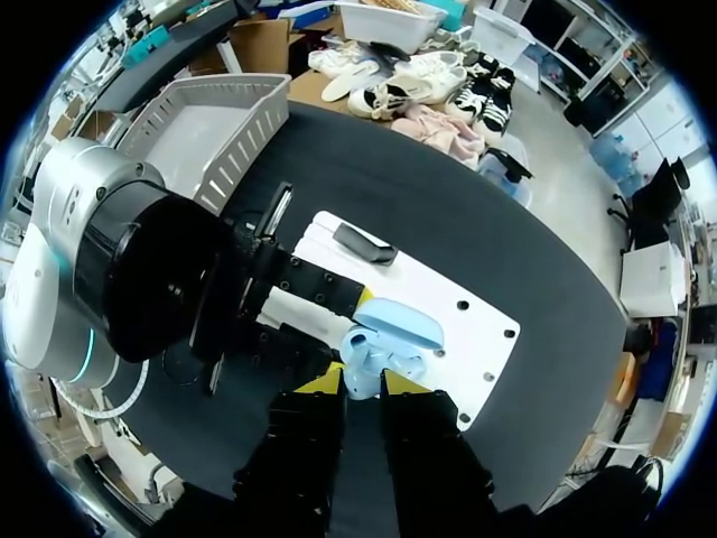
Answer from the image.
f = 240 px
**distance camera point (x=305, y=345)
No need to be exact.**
13 cm

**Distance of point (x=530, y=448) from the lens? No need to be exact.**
24 cm

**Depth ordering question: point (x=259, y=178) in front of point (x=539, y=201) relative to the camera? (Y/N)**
Y

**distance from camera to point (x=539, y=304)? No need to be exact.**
27 cm

